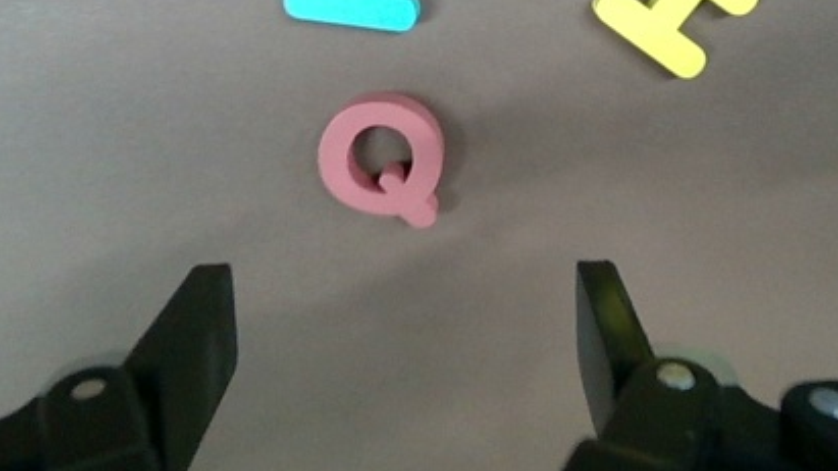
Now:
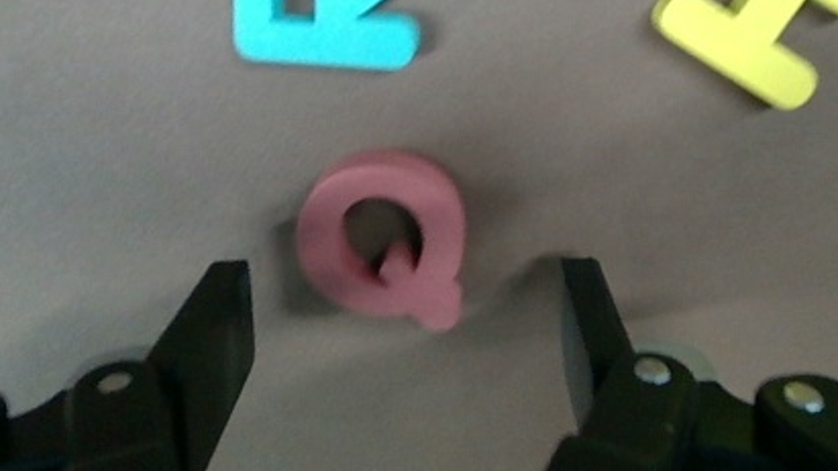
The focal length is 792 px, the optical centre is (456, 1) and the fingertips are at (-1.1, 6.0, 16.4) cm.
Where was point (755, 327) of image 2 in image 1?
[656, 241]
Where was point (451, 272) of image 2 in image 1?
[432, 185]
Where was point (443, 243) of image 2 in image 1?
[427, 163]
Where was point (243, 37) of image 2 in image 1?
[290, 1]
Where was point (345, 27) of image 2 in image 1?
out of view
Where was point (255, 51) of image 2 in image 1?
[299, 12]
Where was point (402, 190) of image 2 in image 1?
[399, 121]
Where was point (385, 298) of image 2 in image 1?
[382, 202]
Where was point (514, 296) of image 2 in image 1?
[478, 206]
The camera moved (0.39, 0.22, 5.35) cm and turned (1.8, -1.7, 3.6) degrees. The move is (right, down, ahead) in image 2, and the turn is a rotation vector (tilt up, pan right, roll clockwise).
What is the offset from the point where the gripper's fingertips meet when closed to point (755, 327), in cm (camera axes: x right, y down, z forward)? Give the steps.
In image 1: (656, 241)
Lens distortion: small
Corrected for the turn = (656, 241) rotated by (-1.8, 1.7, -3.6) degrees = (699, 256)
Disparity in y = 256 − 327 = -71 px
Pixels from centre = 256 − 1 = 255 px
Depth = (focal length × move down − pixels from centre × move ahead) / disparity = (792 × 0.22 − 255 × 5.35) / (-71) = (174.24 − 1364.25) / (-71) = -1190.01 / (-71) = 16.8 cm
Right of the camera = (x − centre x) × depth / focal length = (755 − 456) × 16.8 / 792 = 6.3 cm
Down from the camera = (y − centre y) × depth / focal length = (327 − 1) × 16.8 / 792 = 6.9 cm
Offset = (right, down, depth) − fingertips = (6.3, 6.9, 16.8) − (-1.1, 6.0, 16.4) = (7.4, 0.9, 0.4) cm
Between the fingers? no
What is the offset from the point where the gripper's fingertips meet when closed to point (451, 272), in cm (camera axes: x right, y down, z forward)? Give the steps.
In image 1: (432, 185)
Lens distortion: small
Corrected for the turn = (432, 185) rotated by (-1.8, 1.7, -3.6) degrees = (468, 212)
Disparity in y = 212 − 272 = -60 px
Pixels from centre = 212 − 1 = 211 px
Depth = (focal length × move down − pixels from centre × move ahead) / disparity = (792 × 0.22 − 211 × 5.35) / (-60) = (174.24 − 1128.85) / (-60) = -954.61 / (-60) = 15.9 cm
Right of the camera = (x − centre x) × depth / focal length = (451 − 456) × 15.9 / 792 = -0.1 cm
Down from the camera = (y − centre y) × depth / focal length = (272 − 1) × 15.9 / 792 = 5.4 cm
Offset = (right, down, depth) − fingertips = (-0.1, 5.4, 15.9) − (-1.1, 6.0, 16.4) = (1.0, -0.6, -0.5) cm
Between the fingers? yes
